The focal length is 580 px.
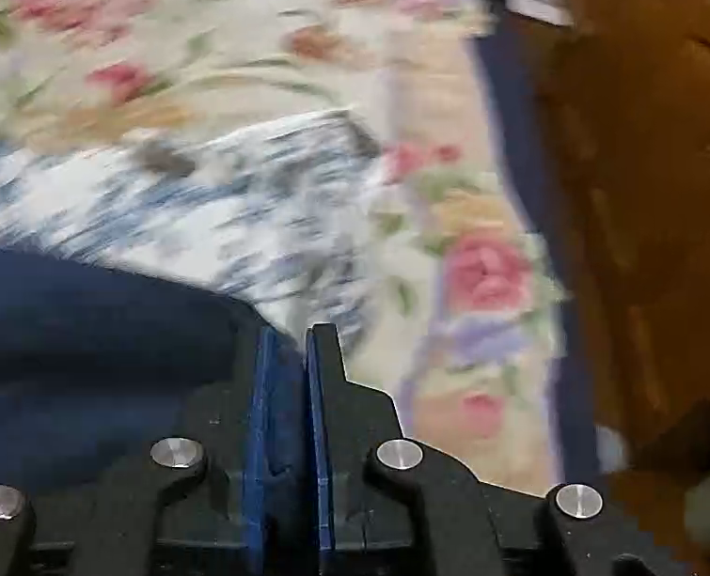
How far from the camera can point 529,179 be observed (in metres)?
0.855

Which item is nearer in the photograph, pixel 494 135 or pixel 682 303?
pixel 494 135

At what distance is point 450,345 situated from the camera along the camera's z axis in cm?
61.5

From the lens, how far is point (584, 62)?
62.94 inches

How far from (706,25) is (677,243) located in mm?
482

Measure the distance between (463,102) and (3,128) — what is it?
0.705 meters

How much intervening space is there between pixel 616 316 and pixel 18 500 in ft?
4.624

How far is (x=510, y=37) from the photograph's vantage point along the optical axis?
1.158 metres

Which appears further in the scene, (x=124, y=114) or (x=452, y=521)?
(x=124, y=114)

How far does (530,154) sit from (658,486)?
81.5 centimetres

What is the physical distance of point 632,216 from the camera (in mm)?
1298

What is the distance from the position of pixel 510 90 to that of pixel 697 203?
47.2 cm

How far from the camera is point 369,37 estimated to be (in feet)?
3.238

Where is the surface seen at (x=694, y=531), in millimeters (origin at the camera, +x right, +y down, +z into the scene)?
(757, 562, 1061)

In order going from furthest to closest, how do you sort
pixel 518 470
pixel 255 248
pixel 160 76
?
pixel 160 76, pixel 518 470, pixel 255 248

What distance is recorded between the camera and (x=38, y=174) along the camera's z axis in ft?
0.987

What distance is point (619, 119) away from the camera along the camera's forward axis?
139.4 centimetres

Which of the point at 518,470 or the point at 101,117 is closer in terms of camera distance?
the point at 518,470

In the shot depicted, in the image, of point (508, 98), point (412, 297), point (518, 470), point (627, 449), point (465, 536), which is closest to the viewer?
point (465, 536)

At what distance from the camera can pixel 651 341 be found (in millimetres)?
1163

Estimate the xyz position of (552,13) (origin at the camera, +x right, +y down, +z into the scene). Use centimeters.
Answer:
(70.7, -91.1, 178.0)

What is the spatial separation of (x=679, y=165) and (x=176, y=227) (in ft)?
3.854

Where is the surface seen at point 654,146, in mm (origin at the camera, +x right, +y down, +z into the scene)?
(717, -305, 1226)
